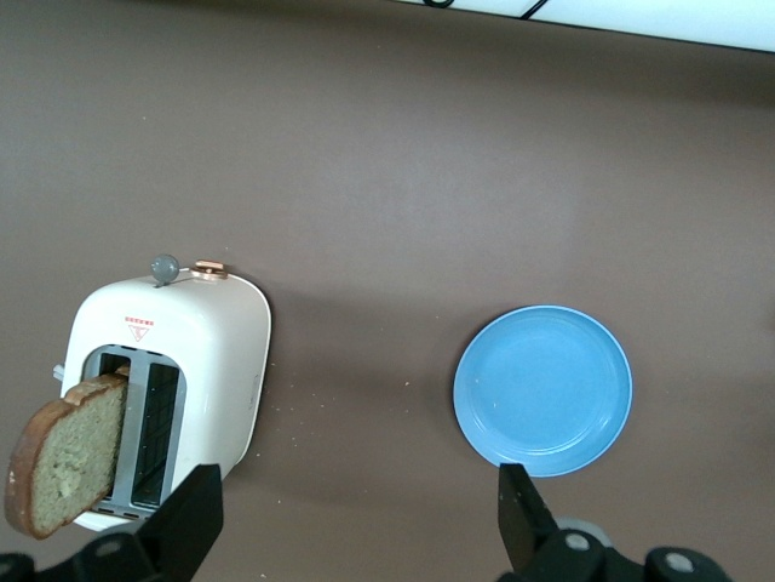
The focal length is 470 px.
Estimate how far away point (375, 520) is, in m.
0.566
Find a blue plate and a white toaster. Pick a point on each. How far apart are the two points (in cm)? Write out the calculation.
Blue plate: at (544, 387), depth ≈ 53.9 cm
White toaster: at (199, 353), depth ≈ 38.0 cm
Offset in the image plane ≈ 33.7 cm
Depth offset = 53.9 − 38.0 = 15.9 cm
Straight-line distance = √(offset in the image plane² + depth offset²) = √(33.7² + 15.9²) = 37.3 cm
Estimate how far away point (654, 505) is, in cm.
55.8
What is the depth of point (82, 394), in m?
0.353
